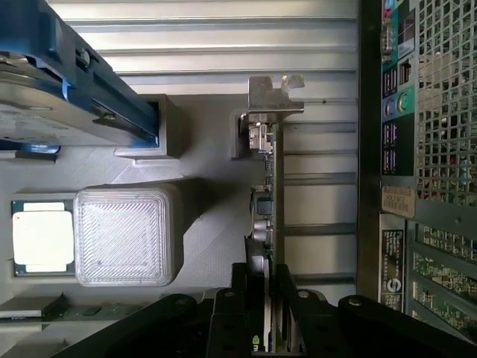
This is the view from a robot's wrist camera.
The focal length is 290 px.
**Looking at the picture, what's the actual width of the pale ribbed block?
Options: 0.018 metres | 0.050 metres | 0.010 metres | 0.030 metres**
0.030 metres

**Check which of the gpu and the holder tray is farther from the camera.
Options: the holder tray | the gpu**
the holder tray

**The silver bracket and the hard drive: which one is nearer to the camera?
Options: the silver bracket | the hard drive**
the hard drive

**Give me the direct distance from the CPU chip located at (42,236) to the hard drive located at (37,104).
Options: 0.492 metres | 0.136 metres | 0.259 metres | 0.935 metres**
0.136 metres

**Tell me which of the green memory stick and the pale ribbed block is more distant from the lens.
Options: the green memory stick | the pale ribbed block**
the green memory stick

